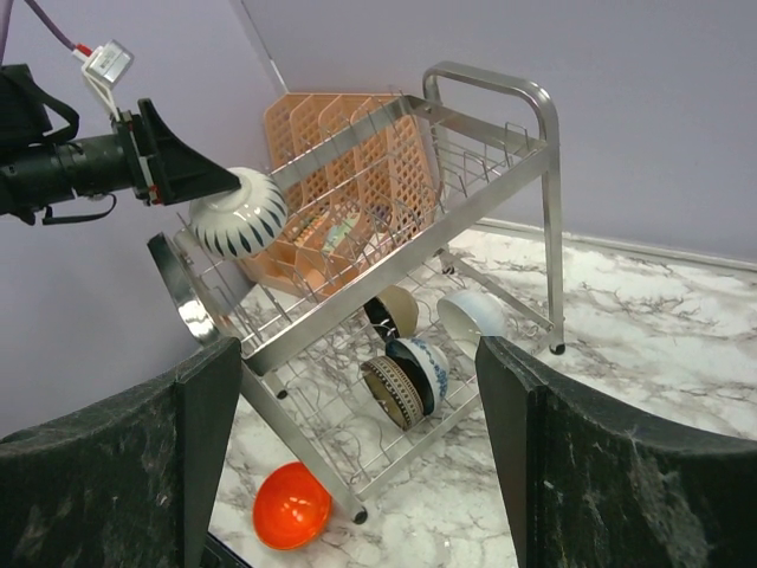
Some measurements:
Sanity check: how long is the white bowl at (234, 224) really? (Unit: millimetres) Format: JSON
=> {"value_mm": 106}
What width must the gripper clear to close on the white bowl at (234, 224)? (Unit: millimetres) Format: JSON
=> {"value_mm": 74}
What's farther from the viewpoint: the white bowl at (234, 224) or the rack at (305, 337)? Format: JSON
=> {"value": "white bowl"}
